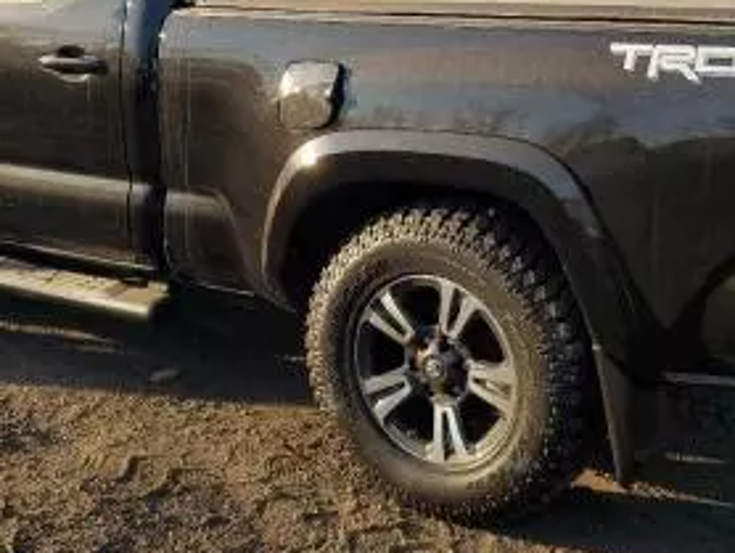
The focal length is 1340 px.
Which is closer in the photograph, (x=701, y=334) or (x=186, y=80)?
(x=701, y=334)

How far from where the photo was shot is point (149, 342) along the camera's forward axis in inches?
203

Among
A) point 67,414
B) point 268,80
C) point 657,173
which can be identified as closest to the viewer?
point 657,173

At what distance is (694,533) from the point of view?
12.4 ft

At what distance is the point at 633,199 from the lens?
10.5 feet

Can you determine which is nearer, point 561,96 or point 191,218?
point 561,96

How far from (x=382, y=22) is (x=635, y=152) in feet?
2.64

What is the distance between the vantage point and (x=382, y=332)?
3807 millimetres

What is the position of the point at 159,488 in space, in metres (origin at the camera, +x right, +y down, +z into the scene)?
(-0.61, 0.61, 3.97)

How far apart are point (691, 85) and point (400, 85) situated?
0.79 metres

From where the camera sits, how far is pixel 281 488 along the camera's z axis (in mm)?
3991

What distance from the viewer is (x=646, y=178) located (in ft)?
10.4

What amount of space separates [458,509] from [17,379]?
183cm

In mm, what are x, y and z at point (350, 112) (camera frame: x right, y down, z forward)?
(-46, -443, 3603)

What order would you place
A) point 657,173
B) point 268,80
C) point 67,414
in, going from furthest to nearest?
1. point 67,414
2. point 268,80
3. point 657,173

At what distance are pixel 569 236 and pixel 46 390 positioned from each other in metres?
2.16

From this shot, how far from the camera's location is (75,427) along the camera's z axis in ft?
14.3

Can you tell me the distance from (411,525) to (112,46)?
1.69 metres

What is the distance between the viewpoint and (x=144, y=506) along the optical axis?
152 inches

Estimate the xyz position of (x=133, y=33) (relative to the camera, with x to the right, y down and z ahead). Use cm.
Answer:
(-71, -74, 404)

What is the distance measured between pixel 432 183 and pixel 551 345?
529 mm

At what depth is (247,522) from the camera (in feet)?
12.4

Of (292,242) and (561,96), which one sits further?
(292,242)
